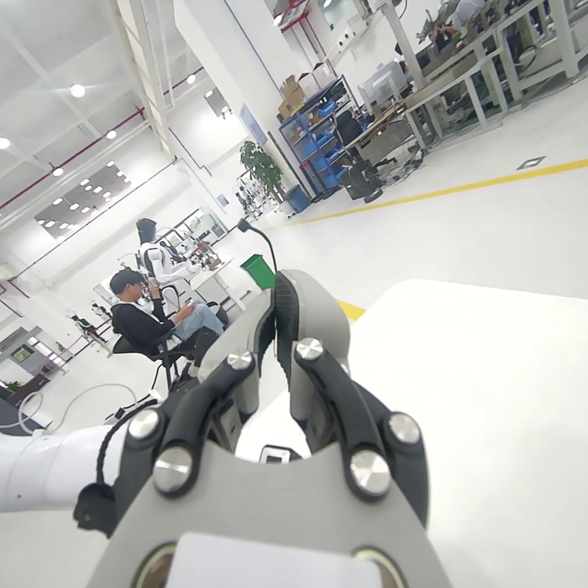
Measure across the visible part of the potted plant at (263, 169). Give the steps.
Actual span ≈ 126.1 cm
Endpoints: (242, 145), (283, 191)
Apparent span = √((283 − 242)² + (191 − 145)²) = 62 px
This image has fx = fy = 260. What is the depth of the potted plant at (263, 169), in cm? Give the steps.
Depth = focal length × actual span / apparent span = 260 × 126.1 / 62 = 528.8 cm
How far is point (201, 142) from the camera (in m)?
6.481
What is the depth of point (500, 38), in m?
2.509
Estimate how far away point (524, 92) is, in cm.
271.2
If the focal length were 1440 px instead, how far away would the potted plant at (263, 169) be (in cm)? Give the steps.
Depth = focal length × actual span / apparent span = 1440 × 126.1 / 62 = 2928.8 cm
